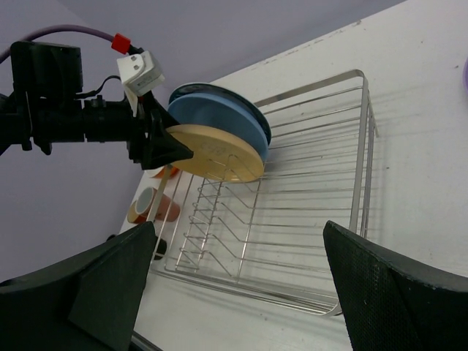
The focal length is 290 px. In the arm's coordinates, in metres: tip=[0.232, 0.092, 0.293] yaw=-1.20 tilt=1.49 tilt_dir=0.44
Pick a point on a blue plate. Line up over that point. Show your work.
Blue plate: pixel (203, 109)
Where the gripper would land: (400, 298)
Offset right in the picture ≈ -0.170 m
Offset up in the picture ≈ 0.289 m
Picture right, in the arm's axes = (cos(yaw), sin(yaw)) = (cos(-1.20), sin(-1.20)) = (0.362, -0.932)
Picture up, in the arm's axes = (-sin(yaw), cos(yaw)) = (0.932, 0.362)
Move = offset right × picture right + offset up × picture up = -0.170 × (0.362, -0.932) + 0.289 × (0.932, 0.362) = (0.208, 0.263) m
Target = tip + move = (0.232, 0.092) + (0.208, 0.263) = (0.440, 0.355) m
Length of the move = √(0.208² + 0.263²) = 0.335 m
Lined up to begin with (within 0.02 m)? 0.335 ≥ 0.02, so no
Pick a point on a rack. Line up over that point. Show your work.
Rack: pixel (244, 239)
Where the gripper would land: (400, 298)
Offset right in the picture ≈ -0.227 m
Offset up in the picture ≈ 0.131 m
Picture right, in the arm's axes = (cos(yaw), sin(yaw)) = (cos(-1.20), sin(-1.20)) = (0.362, -0.932)
Picture up, in the arm's axes = (-sin(yaw), cos(yaw)) = (0.932, 0.362)
Move = offset right × picture right + offset up × picture up = -0.227 × (0.362, -0.932) + 0.131 × (0.932, 0.362) = (0.040, 0.259) m
Target = tip + move = (0.232, 0.092) + (0.040, 0.259) = (0.272, 0.351) m
Length of the move = √(0.040² + 0.259²) = 0.262 m
Lined up to begin with (within 0.02 m)? 0.262 ≥ 0.02, so no
